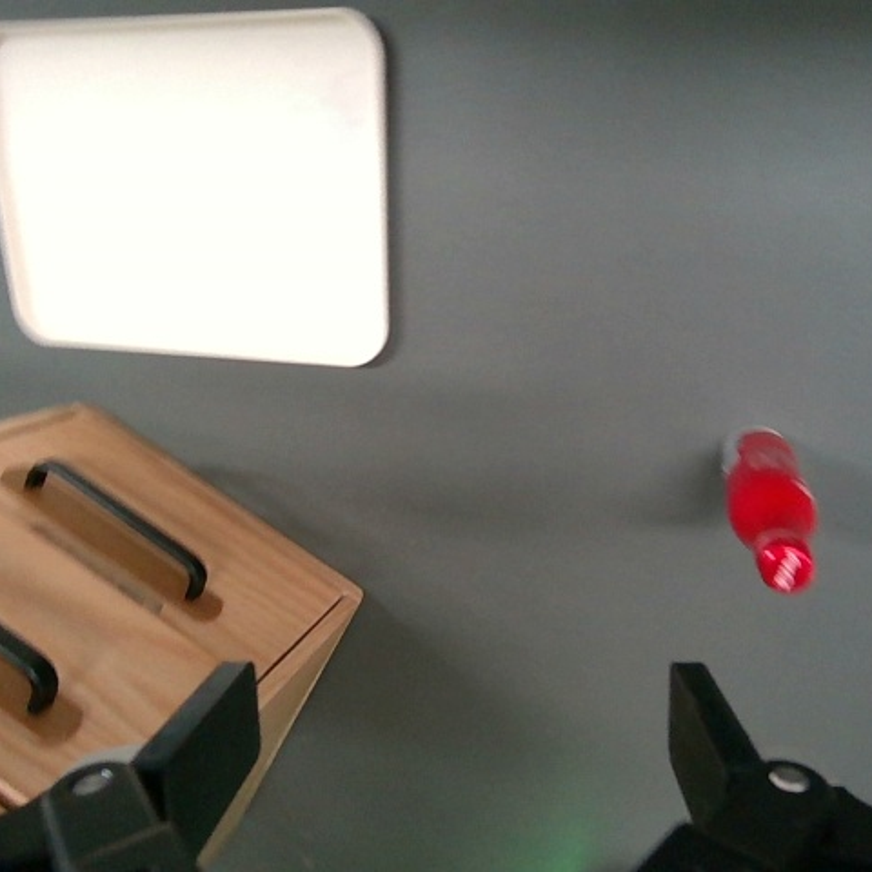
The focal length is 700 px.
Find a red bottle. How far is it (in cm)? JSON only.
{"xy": [771, 500], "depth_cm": 41.6}
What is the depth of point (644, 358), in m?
0.543
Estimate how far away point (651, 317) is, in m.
0.533
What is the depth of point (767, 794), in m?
0.092
